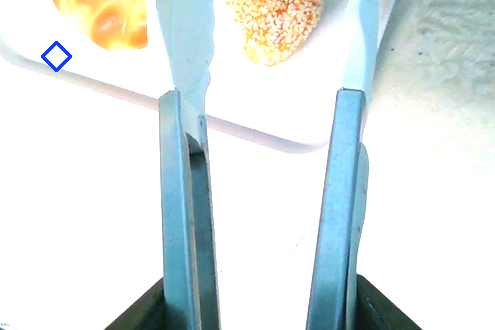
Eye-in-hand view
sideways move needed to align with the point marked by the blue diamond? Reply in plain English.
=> Measured left/right from the fingertips, the point marked by the blue diamond sits 15.0 cm left.
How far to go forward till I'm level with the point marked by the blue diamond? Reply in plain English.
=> To be level with the point marked by the blue diamond, the gripper must still advance 19.5 cm.
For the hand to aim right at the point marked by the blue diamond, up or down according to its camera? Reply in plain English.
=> For the jaws to point directly at the point marked by the blue diamond, the camera frame direction is up.
